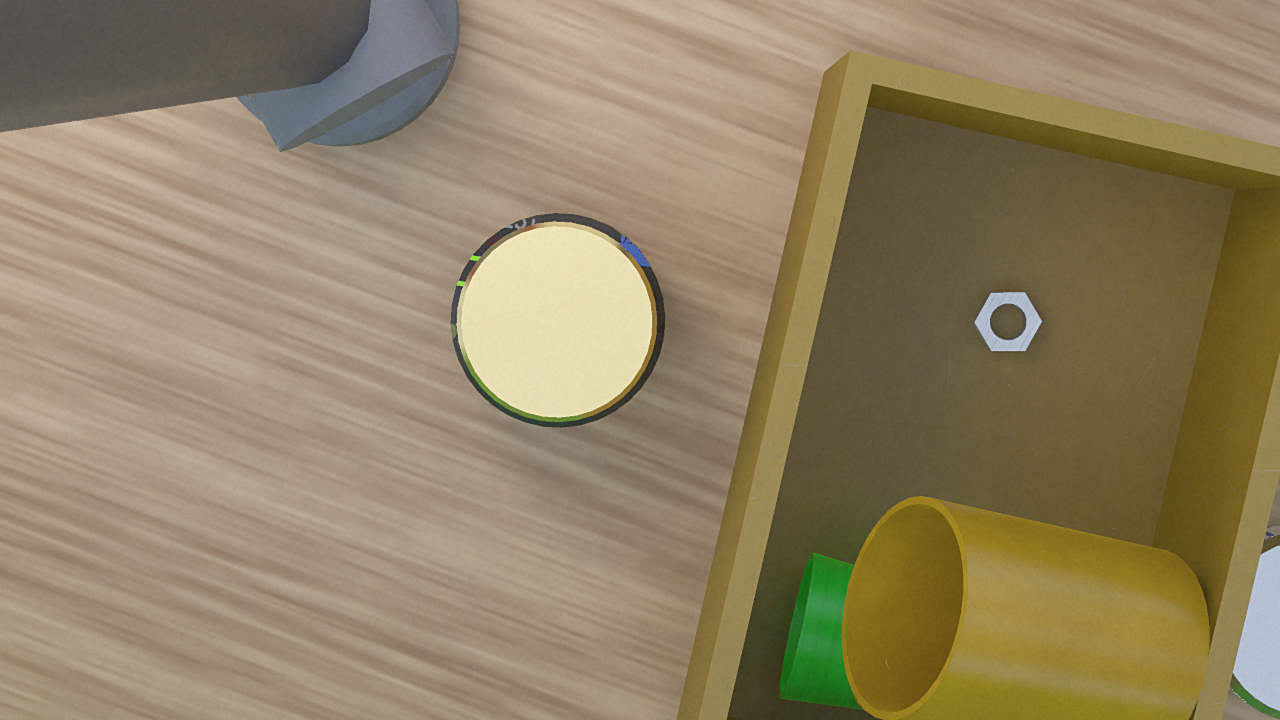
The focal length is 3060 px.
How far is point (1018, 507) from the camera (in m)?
1.363
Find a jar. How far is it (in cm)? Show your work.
Location: (558, 320)
Edges: (558, 213), (558, 427)
Apparent size = 427 - 213 = 214 px
Physical size ≈ 8.8 cm
Depth = focal length * physical size / apparent size = 3060 * 8.8 / 214 = 125.8 cm
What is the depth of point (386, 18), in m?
1.210
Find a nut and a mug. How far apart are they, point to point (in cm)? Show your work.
Nut: pixel (1026, 327), depth ≈ 134.6 cm
Mug: pixel (1018, 621), depth ≈ 115.8 cm
Gap in the image plane ≈ 11.6 cm
Depth gap = 134.6 - 115.8 = 18.8 cm
Total distance = sqrt(gap in the image plane^2 + depth gap^2) = sqrt(11.6^2 + 18.8^2) = 22.1 cm
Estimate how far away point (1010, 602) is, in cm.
115.8
